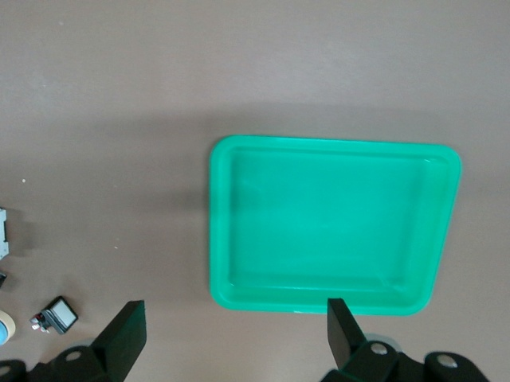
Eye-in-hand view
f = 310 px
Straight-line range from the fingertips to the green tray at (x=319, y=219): 0.31 m.
